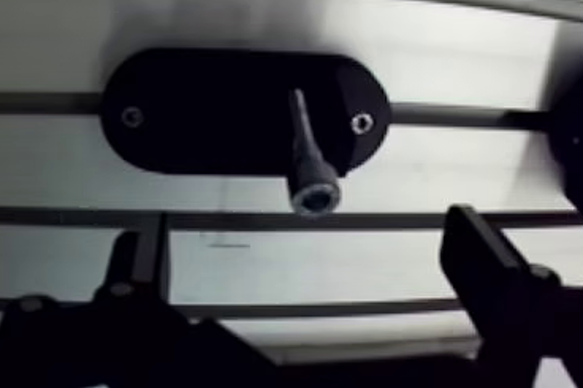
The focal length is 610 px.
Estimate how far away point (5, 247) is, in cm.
24.8
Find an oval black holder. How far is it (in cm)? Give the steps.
Location: (200, 114)
Endpoints: (102, 108), (388, 122)
Apparent size = √((388 - 102)² + (122 - 108)²) = 286 px
Actual size ≈ 10.3 cm
Depth = focal length × actual size / apparent size = 610 × 10.3 / 286 = 22.0 cm
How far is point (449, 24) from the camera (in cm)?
21.0
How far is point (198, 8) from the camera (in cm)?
20.4
